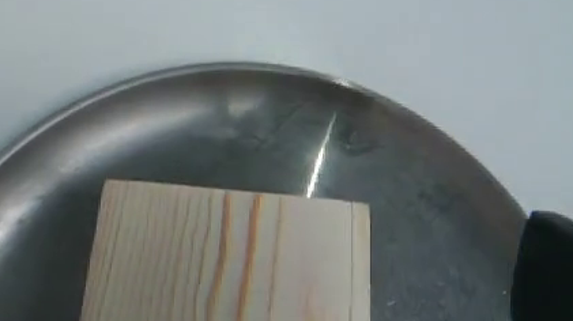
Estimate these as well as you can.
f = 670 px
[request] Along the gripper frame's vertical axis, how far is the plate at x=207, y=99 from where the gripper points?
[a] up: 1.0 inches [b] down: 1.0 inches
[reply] b
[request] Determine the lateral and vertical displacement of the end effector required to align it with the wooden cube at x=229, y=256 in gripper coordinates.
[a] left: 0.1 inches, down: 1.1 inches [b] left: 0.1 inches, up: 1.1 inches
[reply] a
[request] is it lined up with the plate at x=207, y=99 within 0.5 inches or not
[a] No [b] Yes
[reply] a
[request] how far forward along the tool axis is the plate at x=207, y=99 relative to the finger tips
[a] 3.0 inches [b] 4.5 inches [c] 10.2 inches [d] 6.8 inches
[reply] d
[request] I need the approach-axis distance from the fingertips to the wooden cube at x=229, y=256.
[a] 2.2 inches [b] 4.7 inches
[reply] a
